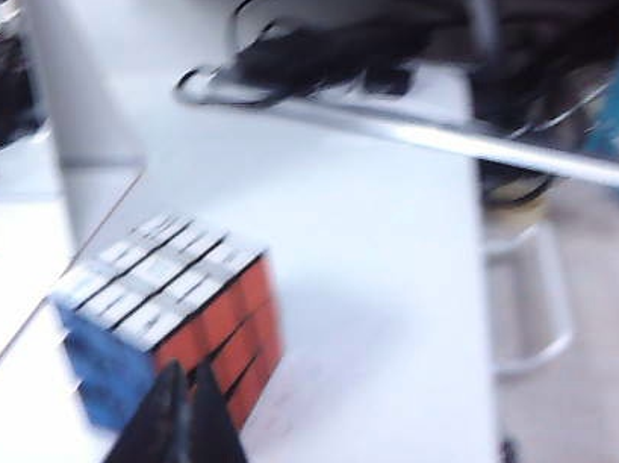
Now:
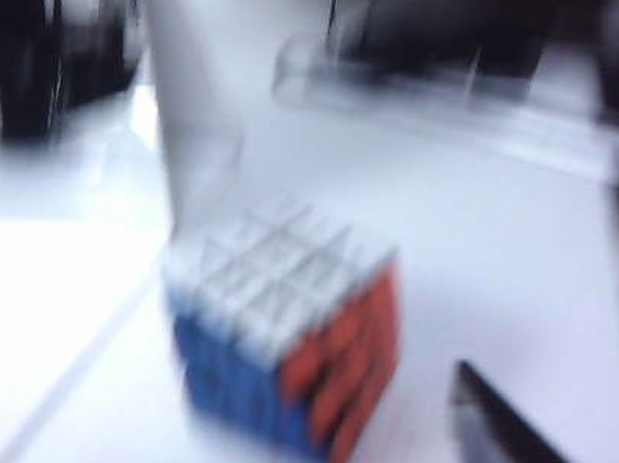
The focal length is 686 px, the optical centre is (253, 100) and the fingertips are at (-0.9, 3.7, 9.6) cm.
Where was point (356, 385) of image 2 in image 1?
[236, 377]
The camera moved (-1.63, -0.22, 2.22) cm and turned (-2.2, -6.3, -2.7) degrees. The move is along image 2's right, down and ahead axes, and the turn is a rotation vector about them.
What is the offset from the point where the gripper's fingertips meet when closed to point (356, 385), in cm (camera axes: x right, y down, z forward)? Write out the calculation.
In image 1: (236, 377)
Lens distortion: small
With the camera's turn undone = (236, 377) rotated by (2.2, 6.3, 2.7) degrees = (299, 348)
Shift in x = 299 − 356 = -57 px
Pixels from centre = 299 − 253 = 46 px
Depth = (focal length × move right − pixels from centre × move ahead) / shift = (686 × (-1.63) − 46 × 2.22) / (-57) = (-1118.18 − 102.12) / (-57) = -1220.3 / (-57) = 21.4 cm
Right of the camera = (x − centre x) × depth / focal length = (356 − 253) × 21.4 / 686 = 3.2 cm
Down from the camera = (y − centre y) × depth / focal length = (385 − 100) × 21.4 / 686 = 8.9 cm
Offset = (right, down, depth) − fingertips = (3.2, 8.9, 21.4) − (-0.9, 3.7, 9.6) = (4.1, 5.2, 11.8) cm
Between the fingers? no
